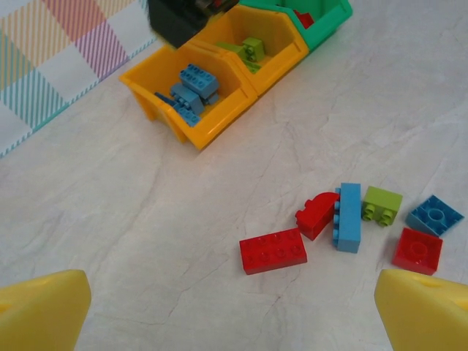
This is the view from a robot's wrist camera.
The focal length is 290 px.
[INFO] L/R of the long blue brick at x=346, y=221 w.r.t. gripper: Right
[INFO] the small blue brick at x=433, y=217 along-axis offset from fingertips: 6.3 inches
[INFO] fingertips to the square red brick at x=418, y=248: 9.2 inches
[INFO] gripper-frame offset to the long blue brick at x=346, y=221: Right 4.4 inches, down 3.4 inches, forward 6.3 inches
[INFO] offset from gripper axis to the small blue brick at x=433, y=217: Right 7.7 inches, down 3.3 inches
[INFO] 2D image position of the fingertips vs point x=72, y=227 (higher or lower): Lower
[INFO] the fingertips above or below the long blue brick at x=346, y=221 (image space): Below
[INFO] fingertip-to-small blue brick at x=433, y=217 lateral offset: Right 7.7 inches
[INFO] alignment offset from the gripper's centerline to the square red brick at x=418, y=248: Right 6.6 inches, down 3.8 inches
